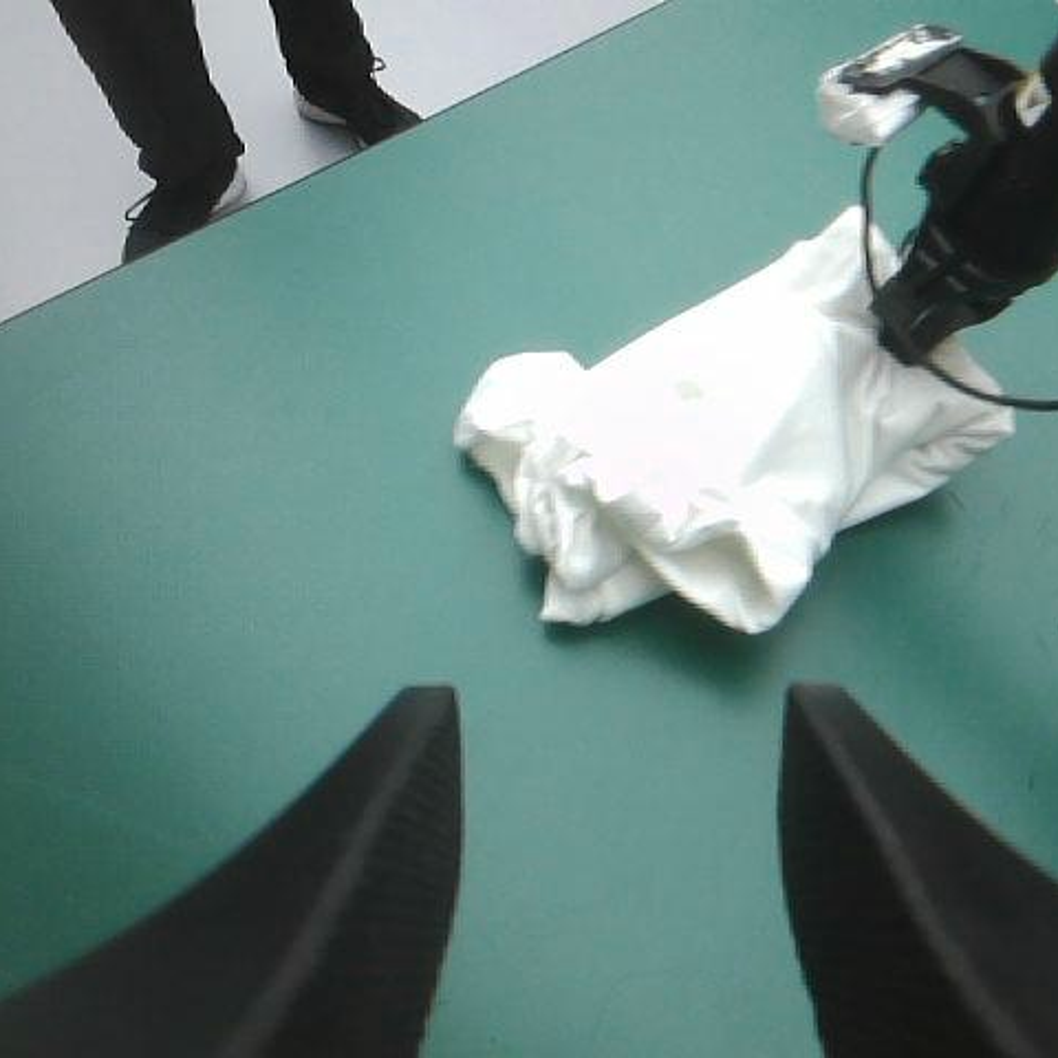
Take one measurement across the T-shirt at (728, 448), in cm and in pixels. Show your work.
Actual size ≈ 20.3 cm
Edges: (522, 550), (900, 364)
Size in pixels = √((900 - 522)² + (550 - 364)²) = 421 px
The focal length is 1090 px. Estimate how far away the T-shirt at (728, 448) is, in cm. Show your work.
Depth = focal length × actual size / size in pixels = 1090 × 20.3 / 421 = 52.6 cm
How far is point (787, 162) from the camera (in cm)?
70.0
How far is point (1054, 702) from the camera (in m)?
0.519
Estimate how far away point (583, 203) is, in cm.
67.2
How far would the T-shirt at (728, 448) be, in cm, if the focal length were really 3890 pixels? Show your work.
Depth = focal length × actual size / size in pixels = 3890 × 20.3 / 421 = 187.6 cm
